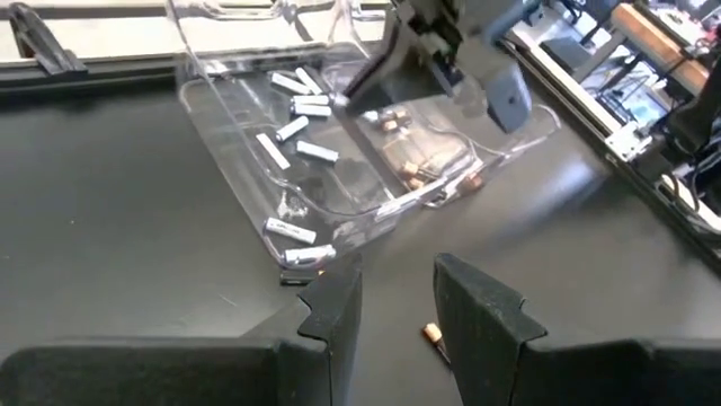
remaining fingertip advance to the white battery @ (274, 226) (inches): 7.4
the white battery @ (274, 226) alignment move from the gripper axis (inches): 3.4 left, 2.6 down
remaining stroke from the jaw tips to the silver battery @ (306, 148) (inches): 10.8
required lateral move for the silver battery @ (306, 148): left
